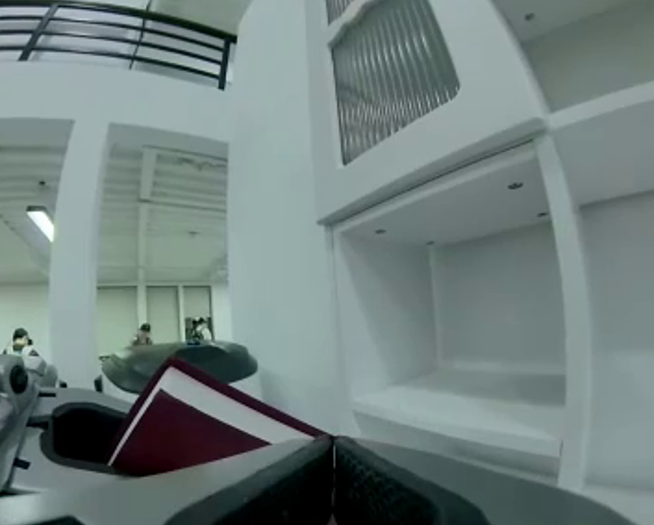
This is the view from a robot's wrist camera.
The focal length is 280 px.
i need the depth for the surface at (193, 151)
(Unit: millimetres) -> 1822 mm.
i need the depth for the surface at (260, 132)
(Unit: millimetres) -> 1361 mm.
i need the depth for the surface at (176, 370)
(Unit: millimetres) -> 162 mm.
